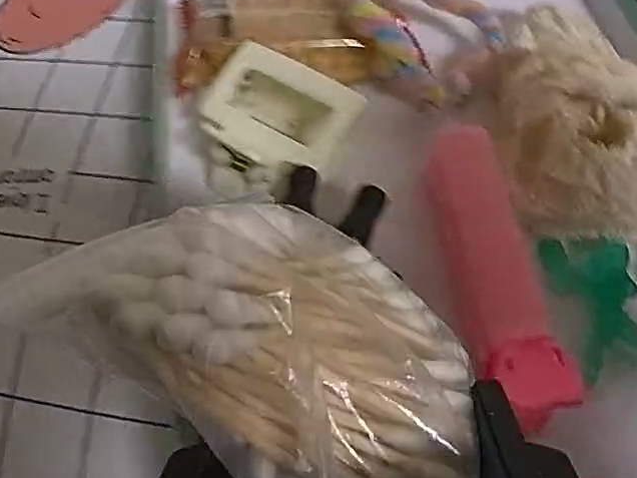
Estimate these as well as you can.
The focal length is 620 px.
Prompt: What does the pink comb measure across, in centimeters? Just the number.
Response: 2.7

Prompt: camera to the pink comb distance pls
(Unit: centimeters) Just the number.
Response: 18.4

